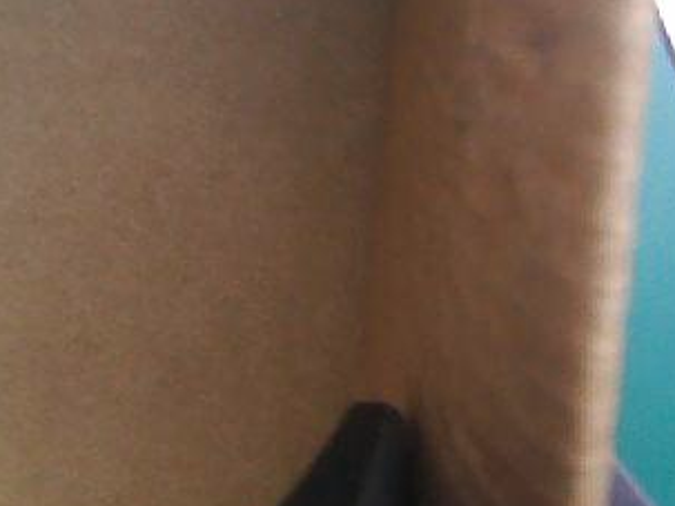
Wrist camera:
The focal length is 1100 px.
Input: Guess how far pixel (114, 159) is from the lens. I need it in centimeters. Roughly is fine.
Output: about 16 cm
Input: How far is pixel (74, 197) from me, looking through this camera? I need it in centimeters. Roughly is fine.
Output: about 16 cm
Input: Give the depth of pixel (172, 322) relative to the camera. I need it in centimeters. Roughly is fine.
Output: about 17 cm
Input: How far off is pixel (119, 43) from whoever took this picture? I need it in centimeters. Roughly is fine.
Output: about 16 cm
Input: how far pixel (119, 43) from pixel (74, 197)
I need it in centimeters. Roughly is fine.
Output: about 2 cm
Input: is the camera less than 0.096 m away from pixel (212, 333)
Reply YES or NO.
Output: NO
